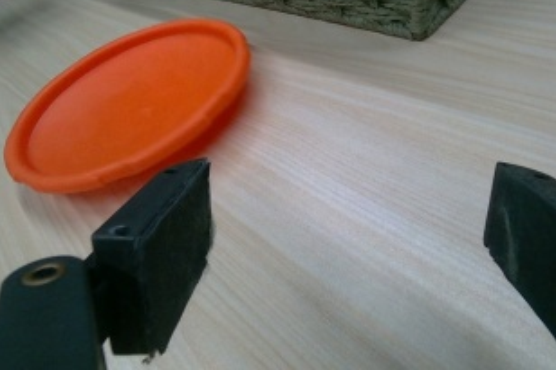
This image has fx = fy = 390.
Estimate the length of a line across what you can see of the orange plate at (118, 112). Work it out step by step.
Physical span ≈ 14.6 cm
Opposite edges: (16, 179), (238, 31)
Span in pixels = √((238 - 16)² + (179 - 31)²) = 267 px
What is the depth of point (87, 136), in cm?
23.3
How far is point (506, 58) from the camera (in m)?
0.198
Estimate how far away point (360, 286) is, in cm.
13.9
